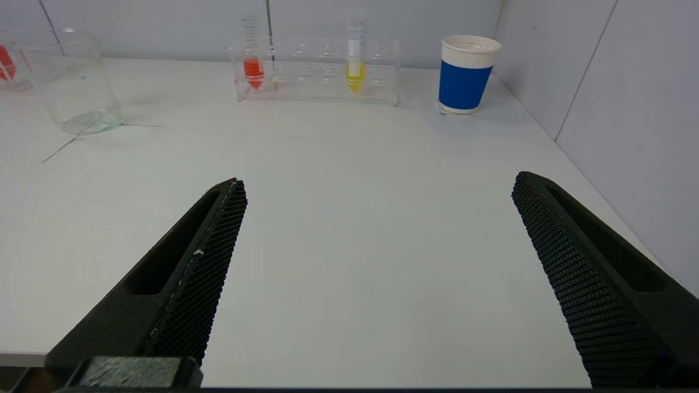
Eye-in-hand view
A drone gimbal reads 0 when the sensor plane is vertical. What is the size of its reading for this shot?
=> approximately 38 deg
